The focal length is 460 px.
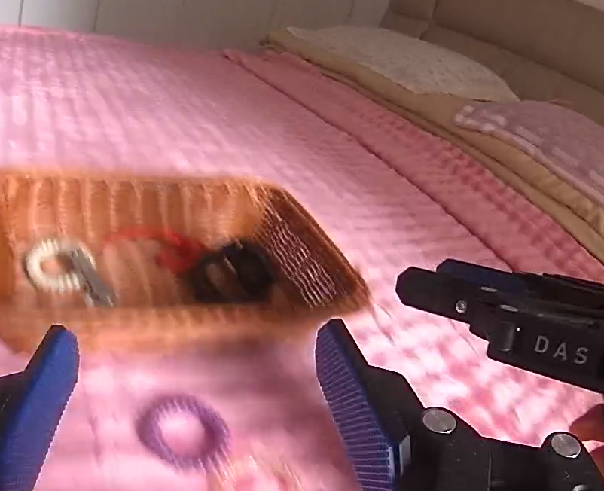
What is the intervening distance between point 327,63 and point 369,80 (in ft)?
0.680

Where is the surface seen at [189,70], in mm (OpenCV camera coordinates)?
(-271, -440, 1082)

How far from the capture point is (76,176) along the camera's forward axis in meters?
0.356

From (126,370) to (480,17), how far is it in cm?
175.4

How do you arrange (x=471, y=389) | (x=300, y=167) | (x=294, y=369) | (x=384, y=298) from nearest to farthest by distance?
(x=294, y=369) → (x=471, y=389) → (x=384, y=298) → (x=300, y=167)

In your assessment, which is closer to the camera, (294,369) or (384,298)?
(294,369)

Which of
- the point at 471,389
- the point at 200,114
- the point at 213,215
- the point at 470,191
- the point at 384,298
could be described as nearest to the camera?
the point at 471,389

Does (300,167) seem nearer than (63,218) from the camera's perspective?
No

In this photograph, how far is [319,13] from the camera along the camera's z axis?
2322mm

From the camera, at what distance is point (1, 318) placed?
20.5cm

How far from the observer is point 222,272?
36.6 centimetres

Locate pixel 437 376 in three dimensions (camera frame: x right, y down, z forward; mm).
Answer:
(125, 116, 394)

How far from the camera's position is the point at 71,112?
24.03 inches

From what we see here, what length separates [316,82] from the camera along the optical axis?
4.166 feet

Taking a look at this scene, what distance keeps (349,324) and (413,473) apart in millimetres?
341

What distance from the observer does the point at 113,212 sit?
0.383 meters

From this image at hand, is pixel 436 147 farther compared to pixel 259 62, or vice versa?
pixel 259 62

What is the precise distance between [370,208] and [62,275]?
1.512 feet

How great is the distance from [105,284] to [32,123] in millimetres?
374

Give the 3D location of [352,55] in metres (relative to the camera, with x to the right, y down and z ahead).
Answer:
(0.174, -0.571, 1.334)

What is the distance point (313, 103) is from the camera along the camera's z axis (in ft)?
3.613

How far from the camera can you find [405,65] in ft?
3.932

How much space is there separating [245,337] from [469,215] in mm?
553
